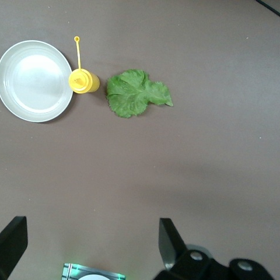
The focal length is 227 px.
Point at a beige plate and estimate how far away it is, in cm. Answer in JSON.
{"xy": [34, 80], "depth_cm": 57.9}
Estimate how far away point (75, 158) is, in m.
0.623
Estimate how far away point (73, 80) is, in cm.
43.0
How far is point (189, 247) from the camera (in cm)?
65.8
